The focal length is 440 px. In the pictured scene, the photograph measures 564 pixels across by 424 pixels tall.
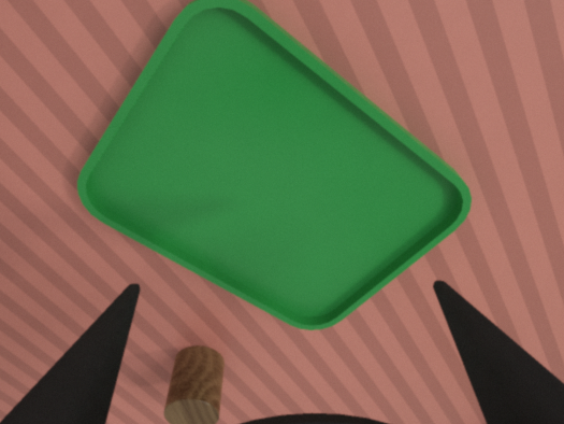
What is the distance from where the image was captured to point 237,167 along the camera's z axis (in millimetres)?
222

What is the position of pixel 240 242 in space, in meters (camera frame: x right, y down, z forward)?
(-0.024, 0.017, 0.250)

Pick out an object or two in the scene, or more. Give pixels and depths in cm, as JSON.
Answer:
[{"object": "cylinder", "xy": [194, 389], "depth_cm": 27.7}, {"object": "tray", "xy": [268, 170], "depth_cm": 22.3}]

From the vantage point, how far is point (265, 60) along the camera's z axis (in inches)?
7.55

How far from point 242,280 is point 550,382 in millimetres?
174

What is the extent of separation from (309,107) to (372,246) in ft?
0.306

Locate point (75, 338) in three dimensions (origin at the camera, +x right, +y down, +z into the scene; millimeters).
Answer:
(-142, 87, 297)

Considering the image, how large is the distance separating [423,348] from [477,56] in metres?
0.199

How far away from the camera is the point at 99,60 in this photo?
19.2 cm

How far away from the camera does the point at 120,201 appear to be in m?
0.232

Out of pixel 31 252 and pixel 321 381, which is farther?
pixel 321 381

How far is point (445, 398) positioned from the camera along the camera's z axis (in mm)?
344

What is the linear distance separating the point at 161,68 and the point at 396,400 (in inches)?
11.61

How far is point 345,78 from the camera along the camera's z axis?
7.89 inches

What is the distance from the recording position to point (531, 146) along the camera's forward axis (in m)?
0.223

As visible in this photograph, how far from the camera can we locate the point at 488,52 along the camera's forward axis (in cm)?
19.6
